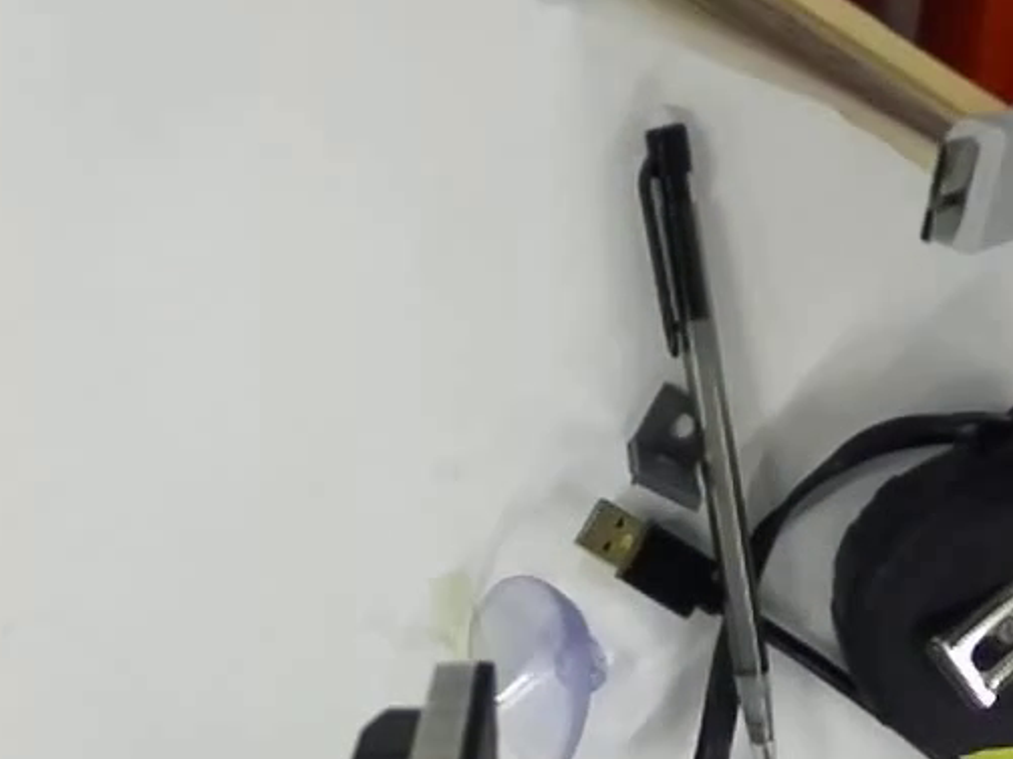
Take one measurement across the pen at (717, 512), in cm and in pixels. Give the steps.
True size: about 13.8 cm
Edges: (658, 127), (754, 749)
Apparent size = sqrt((754 - 658)^2 + (749 - 127)^2) = 629 px
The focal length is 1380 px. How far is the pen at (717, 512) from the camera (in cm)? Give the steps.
Depth = focal length * true size / apparent size = 1380 * 13.8 / 629 = 30.3 cm
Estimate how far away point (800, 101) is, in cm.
28.2
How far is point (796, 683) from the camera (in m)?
0.326
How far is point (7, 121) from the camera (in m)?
0.283
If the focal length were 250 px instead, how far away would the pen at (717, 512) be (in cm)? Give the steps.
Depth = focal length * true size / apparent size = 250 * 13.8 / 629 = 5.5 cm
